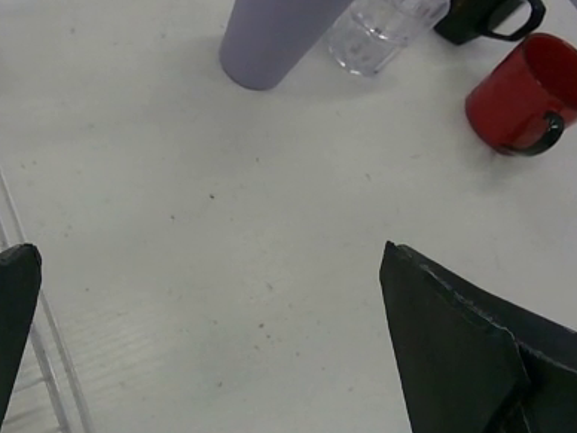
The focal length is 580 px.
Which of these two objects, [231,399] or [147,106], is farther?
[147,106]

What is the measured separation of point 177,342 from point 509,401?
0.31m

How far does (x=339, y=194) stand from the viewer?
1.580ft

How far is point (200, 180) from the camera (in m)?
0.43

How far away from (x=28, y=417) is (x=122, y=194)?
6.14 inches

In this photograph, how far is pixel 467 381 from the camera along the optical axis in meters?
0.10

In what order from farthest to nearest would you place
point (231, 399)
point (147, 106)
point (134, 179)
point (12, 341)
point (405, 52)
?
point (405, 52), point (147, 106), point (134, 179), point (231, 399), point (12, 341)

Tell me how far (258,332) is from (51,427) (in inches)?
5.65

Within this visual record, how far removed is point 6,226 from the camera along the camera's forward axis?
1.179 feet

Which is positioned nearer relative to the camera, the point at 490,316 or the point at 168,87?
the point at 490,316

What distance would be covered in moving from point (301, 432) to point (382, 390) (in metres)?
0.07

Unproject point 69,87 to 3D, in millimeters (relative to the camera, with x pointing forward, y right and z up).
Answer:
(421, -166, 98)

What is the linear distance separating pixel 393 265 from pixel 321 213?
0.33 metres

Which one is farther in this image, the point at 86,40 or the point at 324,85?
the point at 324,85

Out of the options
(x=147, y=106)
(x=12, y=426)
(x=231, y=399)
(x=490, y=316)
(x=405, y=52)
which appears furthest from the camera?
(x=405, y=52)

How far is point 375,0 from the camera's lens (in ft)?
1.58

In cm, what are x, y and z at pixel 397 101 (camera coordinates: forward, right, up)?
(55.9, 10.3, 11.0)

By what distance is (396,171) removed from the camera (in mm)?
518

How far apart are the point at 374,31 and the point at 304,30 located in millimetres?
110

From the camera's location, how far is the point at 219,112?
46.9 cm

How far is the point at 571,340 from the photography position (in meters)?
0.09

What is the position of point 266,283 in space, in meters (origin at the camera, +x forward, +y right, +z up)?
(0.420, -0.016, -0.048)

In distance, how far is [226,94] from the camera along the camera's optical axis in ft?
1.57
